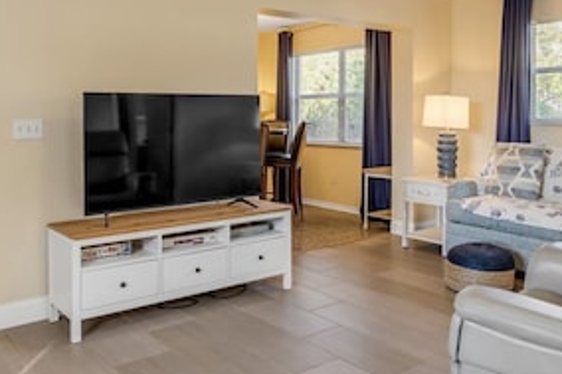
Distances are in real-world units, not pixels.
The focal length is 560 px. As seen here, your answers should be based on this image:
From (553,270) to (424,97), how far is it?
3.23 metres

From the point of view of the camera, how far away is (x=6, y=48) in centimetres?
331

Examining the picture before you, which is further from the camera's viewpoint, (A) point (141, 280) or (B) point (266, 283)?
(B) point (266, 283)

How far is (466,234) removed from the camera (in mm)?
4568

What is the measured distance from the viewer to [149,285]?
357 centimetres

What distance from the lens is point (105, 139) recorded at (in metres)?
3.46

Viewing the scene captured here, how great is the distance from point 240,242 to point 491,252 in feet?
5.69

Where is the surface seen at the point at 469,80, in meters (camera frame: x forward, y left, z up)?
(5.65, -1.94, 1.11)

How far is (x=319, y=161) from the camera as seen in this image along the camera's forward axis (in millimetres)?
7518

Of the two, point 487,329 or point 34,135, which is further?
point 34,135

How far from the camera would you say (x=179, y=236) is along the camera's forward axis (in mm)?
3756

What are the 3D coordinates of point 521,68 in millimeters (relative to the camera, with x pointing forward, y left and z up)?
(5091, -2233, 1116)

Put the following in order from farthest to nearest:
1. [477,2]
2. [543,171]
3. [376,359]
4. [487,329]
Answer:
[477,2] > [543,171] > [376,359] > [487,329]

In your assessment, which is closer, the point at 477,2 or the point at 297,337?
the point at 297,337

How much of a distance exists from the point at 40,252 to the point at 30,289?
230mm

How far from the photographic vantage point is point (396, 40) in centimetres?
568

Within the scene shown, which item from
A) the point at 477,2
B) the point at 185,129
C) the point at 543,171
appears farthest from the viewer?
the point at 477,2

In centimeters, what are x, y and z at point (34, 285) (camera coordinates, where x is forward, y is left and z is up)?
(362, 152, -59)

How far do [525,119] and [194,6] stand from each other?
3.19 meters

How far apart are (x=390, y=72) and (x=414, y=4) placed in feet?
3.19

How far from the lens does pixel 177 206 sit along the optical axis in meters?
3.97

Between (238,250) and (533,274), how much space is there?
1.92 meters

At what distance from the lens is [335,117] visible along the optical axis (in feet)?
23.9
